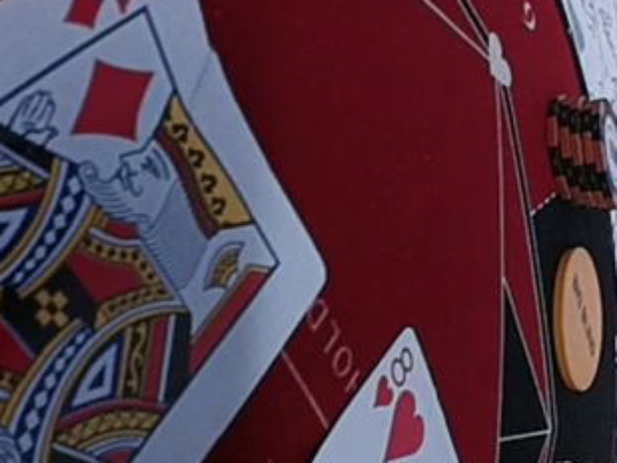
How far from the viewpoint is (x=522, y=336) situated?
0.586 feet

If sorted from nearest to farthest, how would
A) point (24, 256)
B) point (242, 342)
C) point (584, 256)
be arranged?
1. point (24, 256)
2. point (242, 342)
3. point (584, 256)

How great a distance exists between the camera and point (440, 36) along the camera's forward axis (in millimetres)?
157

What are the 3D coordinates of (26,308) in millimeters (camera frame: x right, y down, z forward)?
(-30, 8, 68)

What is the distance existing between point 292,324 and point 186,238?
2.4 centimetres

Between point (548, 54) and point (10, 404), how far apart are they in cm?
21.4

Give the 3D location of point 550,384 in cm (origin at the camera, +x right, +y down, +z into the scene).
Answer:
(7.4, 4.6, 19.6)

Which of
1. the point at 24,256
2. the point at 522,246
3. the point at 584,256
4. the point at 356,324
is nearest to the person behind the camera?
the point at 24,256

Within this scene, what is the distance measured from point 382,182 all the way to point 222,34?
0.045 meters

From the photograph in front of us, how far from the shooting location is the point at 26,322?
0.068 m

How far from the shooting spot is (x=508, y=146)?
0.604 ft

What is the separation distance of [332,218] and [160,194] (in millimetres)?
37

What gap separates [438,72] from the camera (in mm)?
153

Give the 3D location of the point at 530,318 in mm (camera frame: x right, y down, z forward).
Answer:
(63, 24, 185)

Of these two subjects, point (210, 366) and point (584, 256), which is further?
point (584, 256)

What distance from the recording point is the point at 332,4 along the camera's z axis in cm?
12.2

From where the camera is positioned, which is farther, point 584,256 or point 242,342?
point 584,256

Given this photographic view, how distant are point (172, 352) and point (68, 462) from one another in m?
0.020

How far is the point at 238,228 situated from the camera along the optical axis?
0.315 feet

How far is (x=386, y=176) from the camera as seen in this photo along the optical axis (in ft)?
0.426

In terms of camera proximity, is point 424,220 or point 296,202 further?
point 424,220

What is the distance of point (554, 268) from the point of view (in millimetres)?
206

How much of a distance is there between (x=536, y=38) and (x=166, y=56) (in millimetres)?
168
